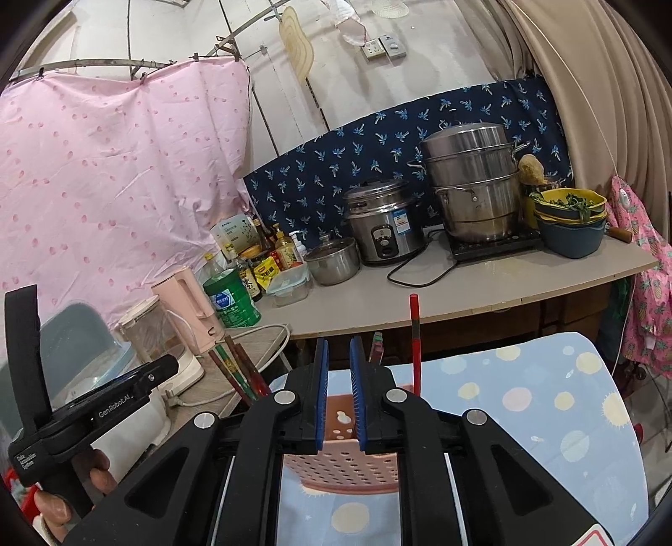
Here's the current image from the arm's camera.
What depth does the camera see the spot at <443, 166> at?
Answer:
59.9 cm
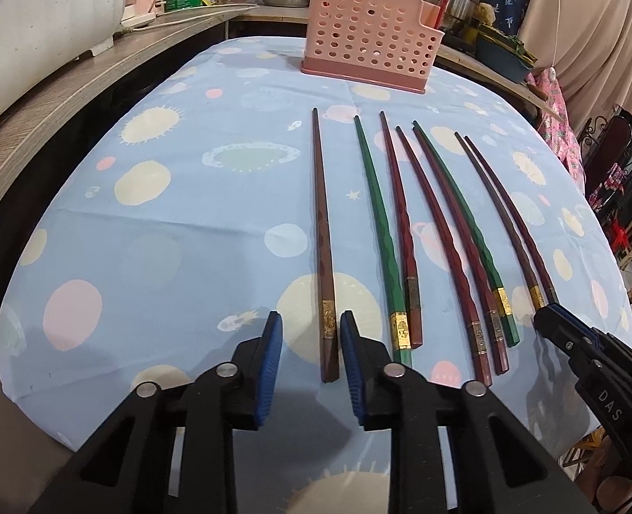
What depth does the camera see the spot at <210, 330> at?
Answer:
12.1 cm
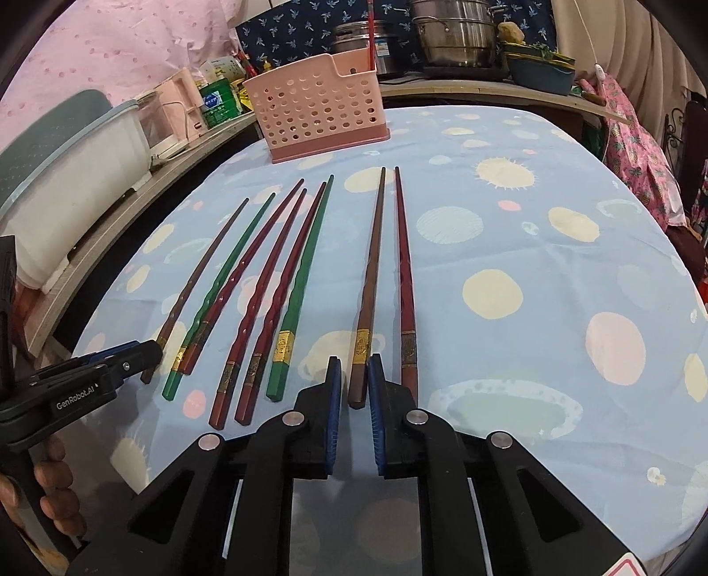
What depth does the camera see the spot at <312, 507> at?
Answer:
9.0 cm
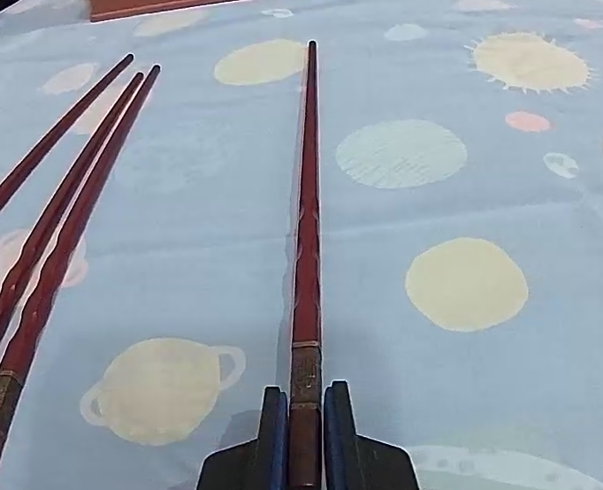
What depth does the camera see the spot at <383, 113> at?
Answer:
22.4 cm
